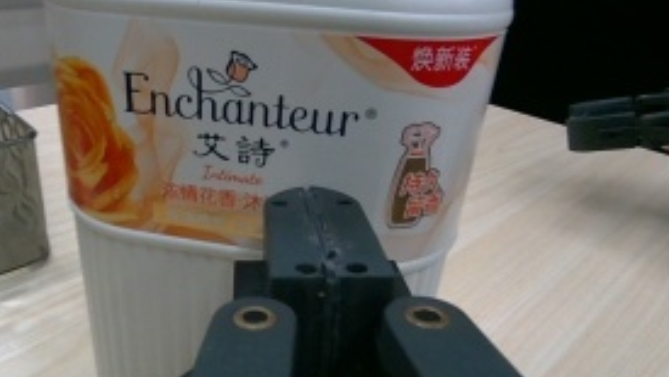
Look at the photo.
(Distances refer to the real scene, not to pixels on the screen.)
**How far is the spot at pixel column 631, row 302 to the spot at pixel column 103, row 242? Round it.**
Roughly 31 cm in a straight line.

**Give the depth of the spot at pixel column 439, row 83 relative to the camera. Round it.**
The camera is 10 cm from the spot at pixel column 439, row 83.

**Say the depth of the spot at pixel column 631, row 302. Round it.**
That's 33 cm.

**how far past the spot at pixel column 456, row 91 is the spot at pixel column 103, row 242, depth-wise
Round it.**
Around 2 cm, I think.

